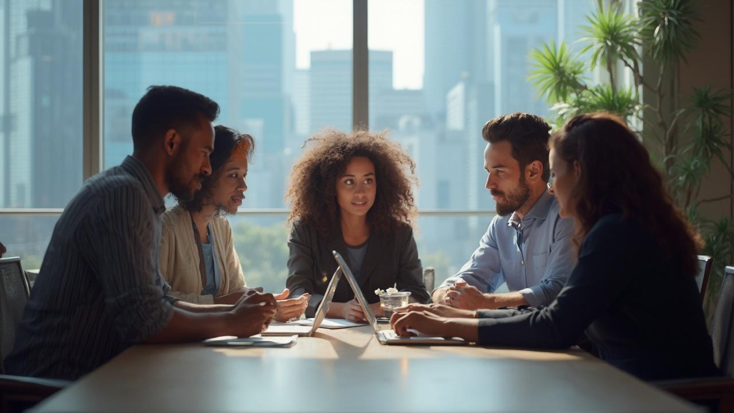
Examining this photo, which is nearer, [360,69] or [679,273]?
[679,273]

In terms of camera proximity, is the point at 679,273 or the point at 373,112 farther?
the point at 373,112

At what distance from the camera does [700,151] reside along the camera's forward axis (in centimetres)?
391

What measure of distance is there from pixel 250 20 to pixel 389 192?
7.50 feet

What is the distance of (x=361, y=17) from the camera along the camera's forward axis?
4.46 m

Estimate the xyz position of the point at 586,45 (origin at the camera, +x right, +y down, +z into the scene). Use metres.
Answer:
(1.58, -1.16, 4.75)

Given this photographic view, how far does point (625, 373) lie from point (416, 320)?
1.97ft

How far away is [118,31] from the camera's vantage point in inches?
185

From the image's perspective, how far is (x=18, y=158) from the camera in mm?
4664

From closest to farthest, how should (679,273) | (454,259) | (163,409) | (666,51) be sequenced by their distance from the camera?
1. (163,409)
2. (679,273)
3. (666,51)
4. (454,259)

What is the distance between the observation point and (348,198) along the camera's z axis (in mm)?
2975

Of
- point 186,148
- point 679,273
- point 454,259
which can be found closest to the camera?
point 679,273

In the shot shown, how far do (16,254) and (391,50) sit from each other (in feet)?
9.65

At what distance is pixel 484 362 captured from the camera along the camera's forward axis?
1.55 meters

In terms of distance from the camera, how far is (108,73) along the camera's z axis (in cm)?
464

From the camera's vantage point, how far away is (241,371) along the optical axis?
4.76ft

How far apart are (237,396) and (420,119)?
3.81m

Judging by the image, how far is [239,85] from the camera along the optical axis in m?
4.82

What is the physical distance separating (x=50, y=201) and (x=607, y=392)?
4.35 metres

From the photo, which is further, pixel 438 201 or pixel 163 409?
pixel 438 201

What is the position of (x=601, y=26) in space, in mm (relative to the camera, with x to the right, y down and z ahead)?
(1464, -1121, 4129)

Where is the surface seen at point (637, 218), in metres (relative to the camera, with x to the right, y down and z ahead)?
(0.69, 0.03, 1.69)

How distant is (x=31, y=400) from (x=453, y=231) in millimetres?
3500
